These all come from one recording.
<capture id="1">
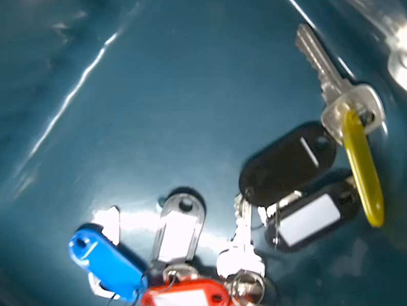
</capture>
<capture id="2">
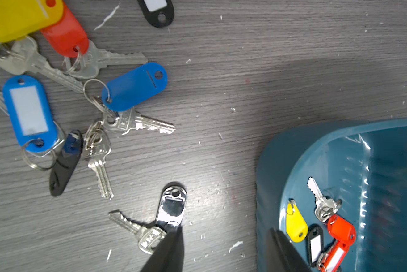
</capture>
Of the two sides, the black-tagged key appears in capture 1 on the right.
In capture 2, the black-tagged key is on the left.
